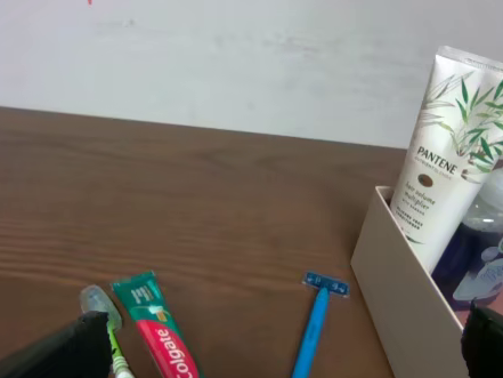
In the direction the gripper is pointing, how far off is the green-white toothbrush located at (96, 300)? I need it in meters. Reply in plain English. Around 0.131 metres forward.
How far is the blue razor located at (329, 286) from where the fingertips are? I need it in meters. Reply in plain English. I'd put it at 0.247 metres.
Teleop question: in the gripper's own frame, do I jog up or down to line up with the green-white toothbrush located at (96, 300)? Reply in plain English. For pointing at the green-white toothbrush located at (96, 300), the required vertical shift in the tool frame is down.
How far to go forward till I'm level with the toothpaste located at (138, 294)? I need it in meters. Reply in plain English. Approximately 0.152 metres.
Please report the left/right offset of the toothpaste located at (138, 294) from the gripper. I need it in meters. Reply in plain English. 0.109 metres left, more or less.
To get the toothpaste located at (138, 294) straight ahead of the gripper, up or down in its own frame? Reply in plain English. In the gripper's own frame, the vertical direction toward the toothpaste located at (138, 294) is down.
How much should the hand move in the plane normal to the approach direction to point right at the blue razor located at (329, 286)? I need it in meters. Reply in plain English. In the gripper's own frame, pointing the fingers straight at the blue razor located at (329, 286) calls for a shift of 0.044 metres right and 0.146 metres down.
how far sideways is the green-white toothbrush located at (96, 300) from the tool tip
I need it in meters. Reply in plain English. Roughly 0.130 metres left for the green-white toothbrush located at (96, 300).
